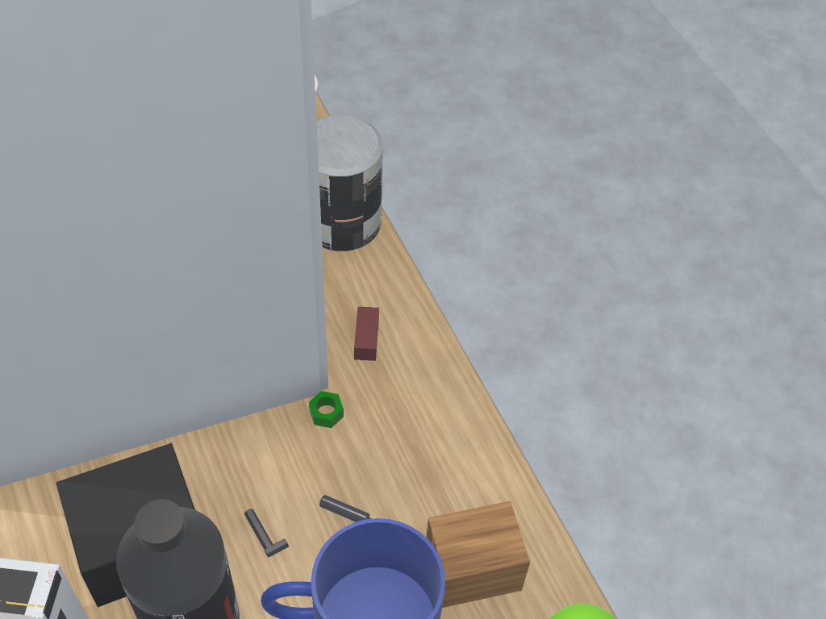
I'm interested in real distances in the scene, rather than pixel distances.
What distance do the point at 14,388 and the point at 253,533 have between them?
0.696 feet

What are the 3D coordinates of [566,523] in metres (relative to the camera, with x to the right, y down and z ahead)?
(0.212, 0.296, 1.540)

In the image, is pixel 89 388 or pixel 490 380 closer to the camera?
pixel 89 388

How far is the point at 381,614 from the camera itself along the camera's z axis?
829 millimetres

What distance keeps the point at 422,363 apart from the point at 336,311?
9.4cm

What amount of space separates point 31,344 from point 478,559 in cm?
34.9

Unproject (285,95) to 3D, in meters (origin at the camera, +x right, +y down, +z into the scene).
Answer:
(-0.077, -0.128, 0.668)

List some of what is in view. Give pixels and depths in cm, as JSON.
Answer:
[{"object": "block", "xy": [479, 552], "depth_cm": 80.9}]

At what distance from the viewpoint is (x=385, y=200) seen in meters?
1.884

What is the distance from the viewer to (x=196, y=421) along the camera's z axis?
2.990ft

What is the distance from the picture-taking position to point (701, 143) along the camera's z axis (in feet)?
6.539

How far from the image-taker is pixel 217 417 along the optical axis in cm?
91.8

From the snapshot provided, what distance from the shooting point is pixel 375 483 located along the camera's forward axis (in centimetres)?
89.8

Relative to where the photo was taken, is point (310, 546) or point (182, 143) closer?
point (182, 143)

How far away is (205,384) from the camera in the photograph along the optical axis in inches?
34.43

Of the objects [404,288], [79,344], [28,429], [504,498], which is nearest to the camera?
[79,344]

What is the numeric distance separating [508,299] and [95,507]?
1.046m

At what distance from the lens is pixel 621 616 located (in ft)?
4.801
